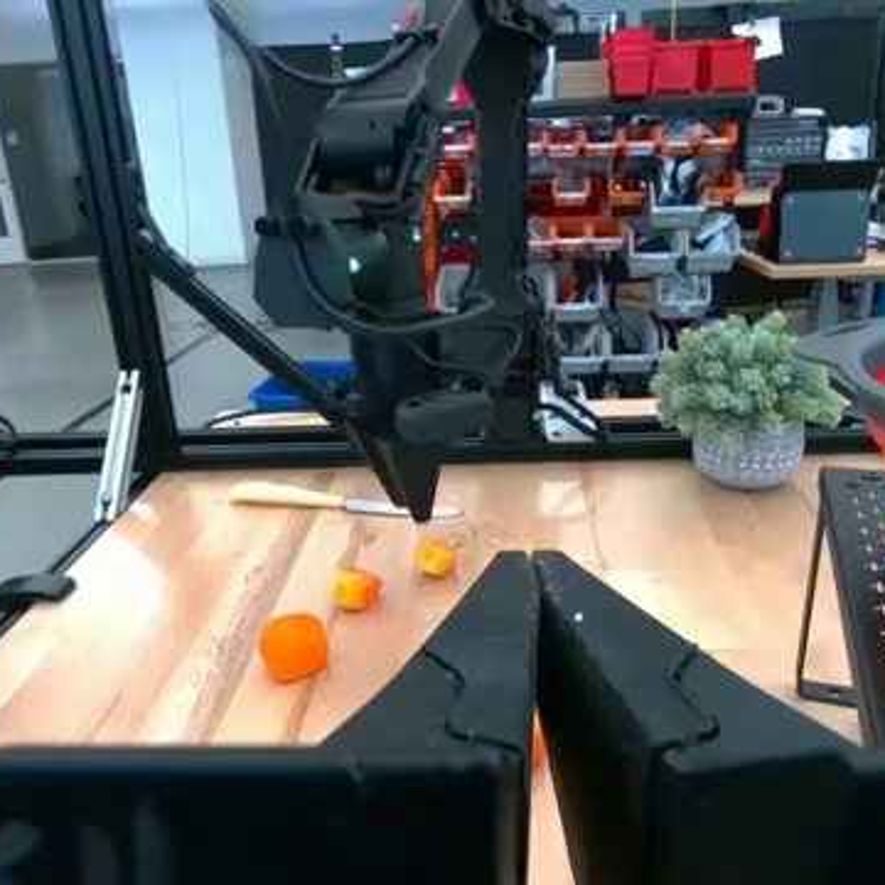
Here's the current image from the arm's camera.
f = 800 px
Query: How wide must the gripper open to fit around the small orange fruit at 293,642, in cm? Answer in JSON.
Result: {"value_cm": 4.2}
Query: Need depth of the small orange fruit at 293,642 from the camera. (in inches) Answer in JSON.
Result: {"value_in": 19.0}
